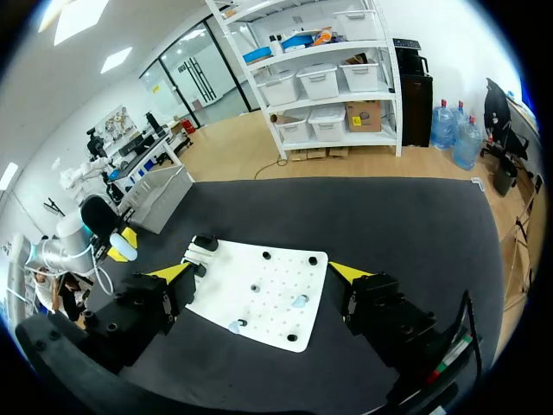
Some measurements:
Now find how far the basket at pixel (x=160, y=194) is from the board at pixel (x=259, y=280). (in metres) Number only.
0.389
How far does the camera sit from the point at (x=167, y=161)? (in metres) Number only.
3.362
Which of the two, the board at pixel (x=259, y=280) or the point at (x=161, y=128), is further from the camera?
point at (x=161, y=128)
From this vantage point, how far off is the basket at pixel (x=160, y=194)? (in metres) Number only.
0.476
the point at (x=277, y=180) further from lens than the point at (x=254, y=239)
yes
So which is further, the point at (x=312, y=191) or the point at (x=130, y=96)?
point at (x=130, y=96)
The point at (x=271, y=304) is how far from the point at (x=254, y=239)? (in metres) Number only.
0.135
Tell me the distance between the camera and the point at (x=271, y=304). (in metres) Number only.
0.242
